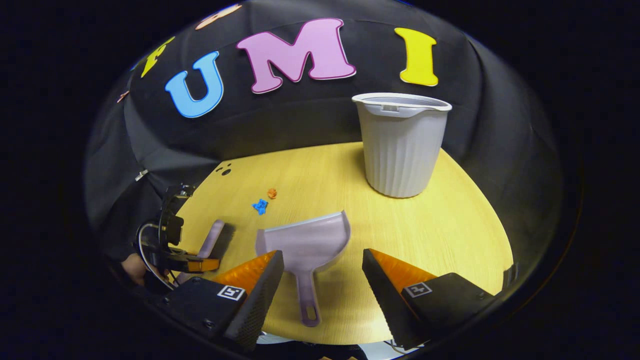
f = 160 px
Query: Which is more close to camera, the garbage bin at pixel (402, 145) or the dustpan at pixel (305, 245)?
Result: The garbage bin, by the look of it.
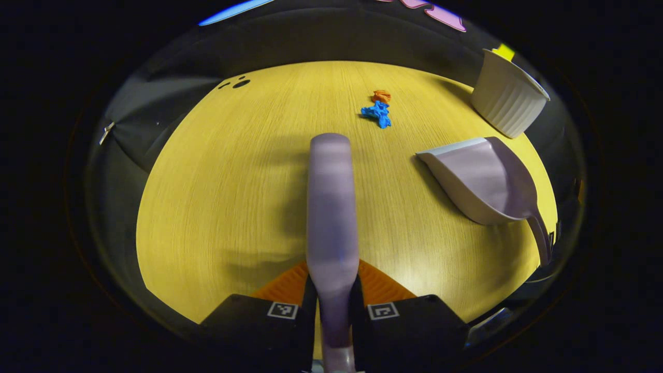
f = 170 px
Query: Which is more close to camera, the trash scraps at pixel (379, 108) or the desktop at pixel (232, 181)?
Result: The desktop, by the look of it.
